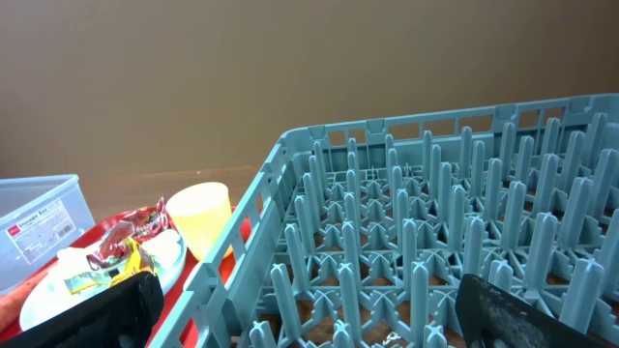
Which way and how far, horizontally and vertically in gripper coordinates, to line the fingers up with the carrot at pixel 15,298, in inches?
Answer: 13.5 in to the left, 8.4 in down
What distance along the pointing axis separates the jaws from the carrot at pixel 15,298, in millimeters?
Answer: around 197 mm
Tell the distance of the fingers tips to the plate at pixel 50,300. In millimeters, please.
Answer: around 420 mm
